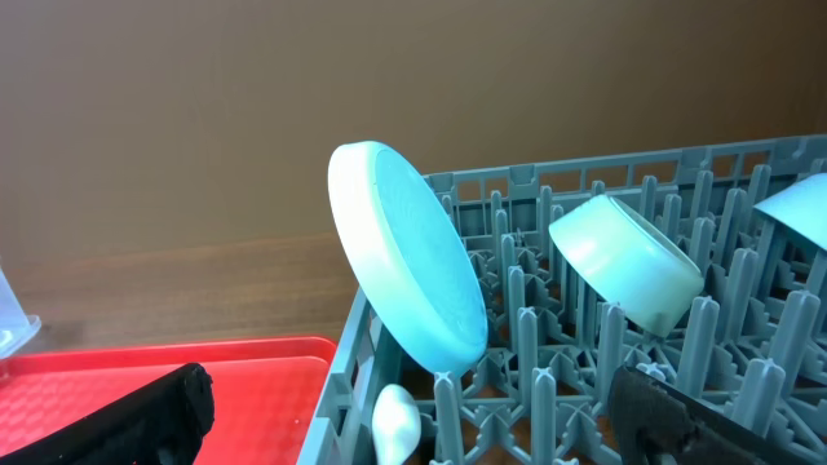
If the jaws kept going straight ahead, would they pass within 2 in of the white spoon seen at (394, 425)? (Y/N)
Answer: N.
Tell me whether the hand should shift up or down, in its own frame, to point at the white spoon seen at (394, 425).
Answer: down
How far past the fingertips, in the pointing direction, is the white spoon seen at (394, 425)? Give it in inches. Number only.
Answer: 4.3
